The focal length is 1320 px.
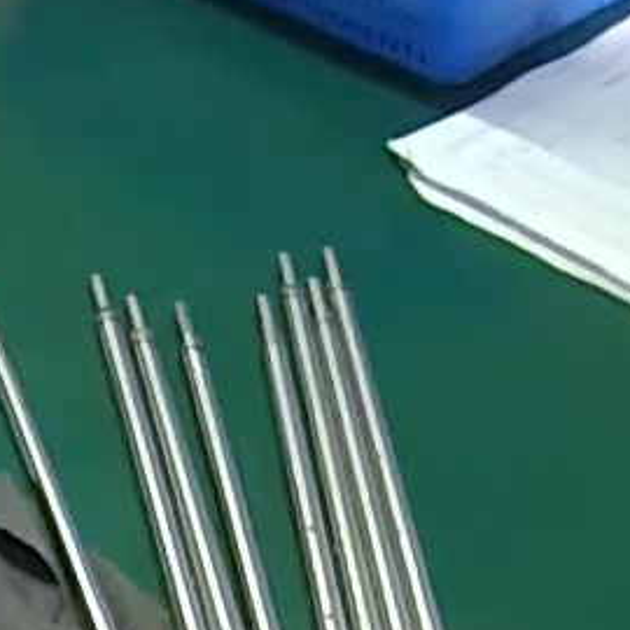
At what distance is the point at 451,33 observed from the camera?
0.56m

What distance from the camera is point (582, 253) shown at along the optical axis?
0.50 metres

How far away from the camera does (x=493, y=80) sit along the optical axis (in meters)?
0.58

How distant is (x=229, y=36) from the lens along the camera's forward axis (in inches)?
23.96

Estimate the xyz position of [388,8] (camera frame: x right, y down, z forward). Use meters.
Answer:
(0.032, -0.133, 0.570)

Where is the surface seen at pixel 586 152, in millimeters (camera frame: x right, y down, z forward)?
(112, -68, 555)

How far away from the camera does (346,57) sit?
0.60 m

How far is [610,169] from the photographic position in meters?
0.55

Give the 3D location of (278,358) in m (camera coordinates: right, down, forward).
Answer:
(-0.012, 0.014, 0.432)

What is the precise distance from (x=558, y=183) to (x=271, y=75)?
143 millimetres

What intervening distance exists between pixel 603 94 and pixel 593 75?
14mm

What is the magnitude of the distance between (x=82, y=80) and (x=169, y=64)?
1.95 inches

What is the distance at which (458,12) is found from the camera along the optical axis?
21.76 inches

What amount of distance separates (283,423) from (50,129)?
11.63 inches

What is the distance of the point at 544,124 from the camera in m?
0.56

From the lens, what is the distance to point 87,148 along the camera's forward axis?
0.65 meters
